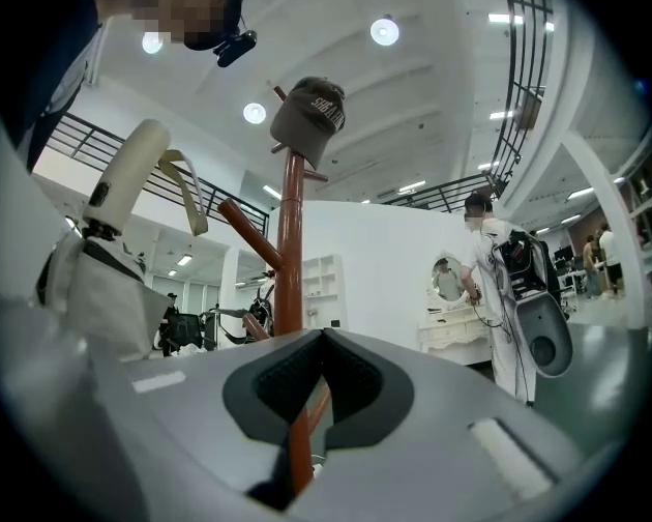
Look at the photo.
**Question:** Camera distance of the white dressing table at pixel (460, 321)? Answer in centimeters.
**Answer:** It's roughly 132 cm from the lens.

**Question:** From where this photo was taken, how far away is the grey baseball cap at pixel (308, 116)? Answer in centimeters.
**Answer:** The camera is 22 cm from the grey baseball cap at pixel (308, 116).

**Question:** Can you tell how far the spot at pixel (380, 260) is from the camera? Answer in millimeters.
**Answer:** Looks like 2264 mm.

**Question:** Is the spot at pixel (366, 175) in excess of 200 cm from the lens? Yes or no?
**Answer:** yes

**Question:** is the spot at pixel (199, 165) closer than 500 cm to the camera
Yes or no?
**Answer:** yes

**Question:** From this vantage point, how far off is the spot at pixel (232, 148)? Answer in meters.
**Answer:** Estimated at 3.42 m.

